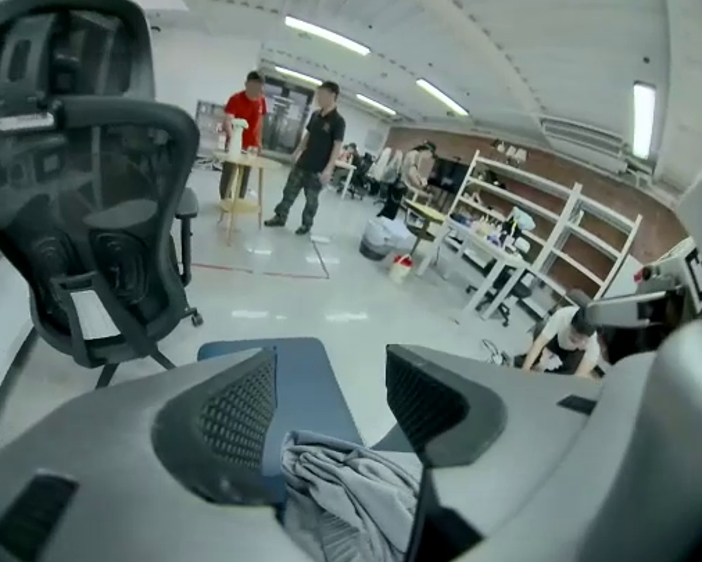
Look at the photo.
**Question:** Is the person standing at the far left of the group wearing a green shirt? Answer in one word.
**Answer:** No

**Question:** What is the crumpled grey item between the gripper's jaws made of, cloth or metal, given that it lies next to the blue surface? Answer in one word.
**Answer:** Cloth

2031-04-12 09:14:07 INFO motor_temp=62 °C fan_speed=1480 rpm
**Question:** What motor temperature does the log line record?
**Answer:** The log line records a motor temperature of 62 °C.

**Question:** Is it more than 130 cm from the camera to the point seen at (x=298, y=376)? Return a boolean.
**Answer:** false

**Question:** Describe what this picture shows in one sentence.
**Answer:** A gripper's grey jaws are over a crumpled grey cloth and a blue surface in a bright workshop, with a black mesh office chair, white shelves and several people in the background.

